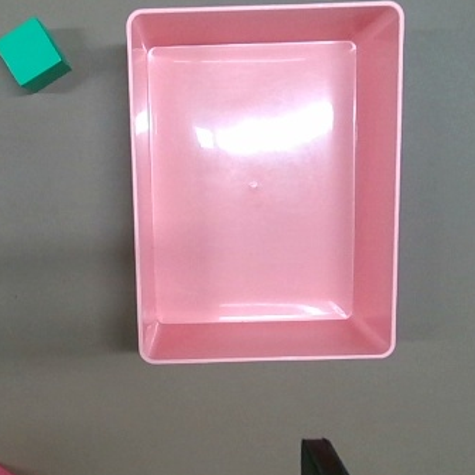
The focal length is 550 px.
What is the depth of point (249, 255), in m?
0.600
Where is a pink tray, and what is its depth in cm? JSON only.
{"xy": [266, 106], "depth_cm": 57.5}
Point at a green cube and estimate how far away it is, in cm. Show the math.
Pixel: (34, 60)
Endpoints: (9, 70), (53, 42)
Span in the image = √((53 - 9)² + (70 - 42)²) = 52 px
Physical span ≈ 5.1 cm
Depth = focal length × physical span / span in the image = 550 × 5.1 / 52 = 53.9 cm
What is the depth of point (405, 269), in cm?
59.9
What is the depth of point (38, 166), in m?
0.591
